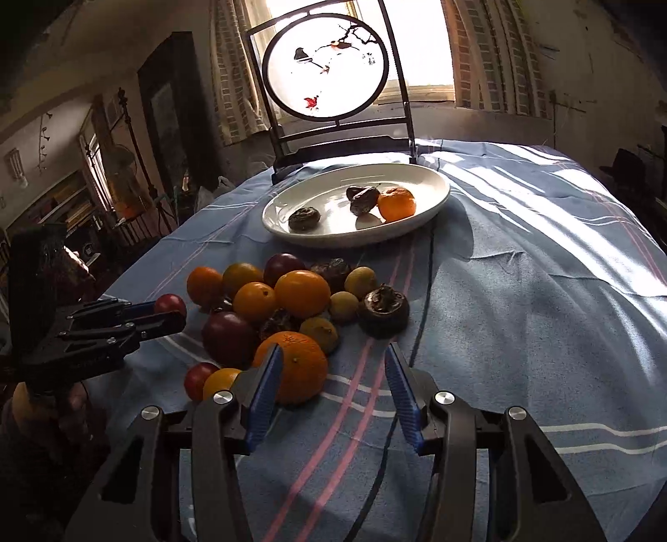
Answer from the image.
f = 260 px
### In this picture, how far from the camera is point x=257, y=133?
126.7 centimeters.

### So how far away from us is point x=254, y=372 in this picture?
9.6 centimeters.

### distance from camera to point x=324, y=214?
35.3 centimeters.

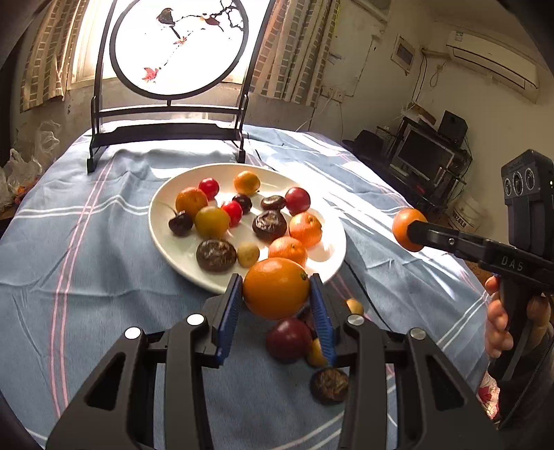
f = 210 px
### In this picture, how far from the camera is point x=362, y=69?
108.2 centimeters.

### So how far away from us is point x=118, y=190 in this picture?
25.2 centimeters.

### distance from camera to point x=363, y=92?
121.1 centimeters.

